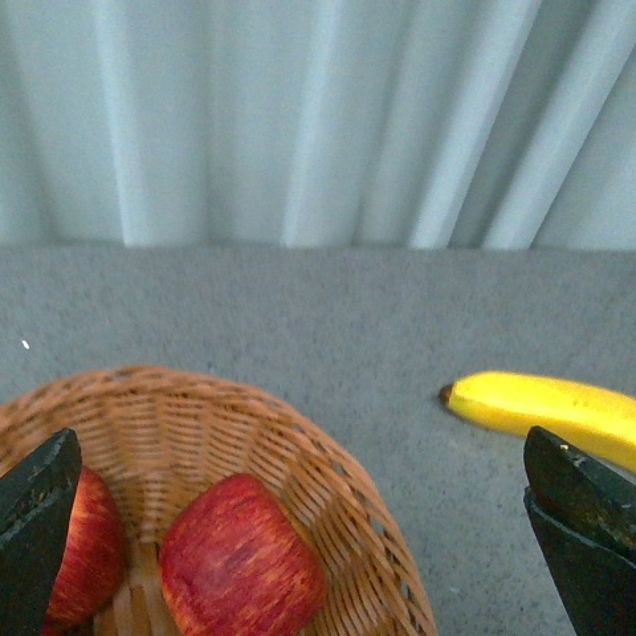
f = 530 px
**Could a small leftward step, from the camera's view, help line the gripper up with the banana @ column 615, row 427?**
No

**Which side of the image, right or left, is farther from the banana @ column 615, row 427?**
Left

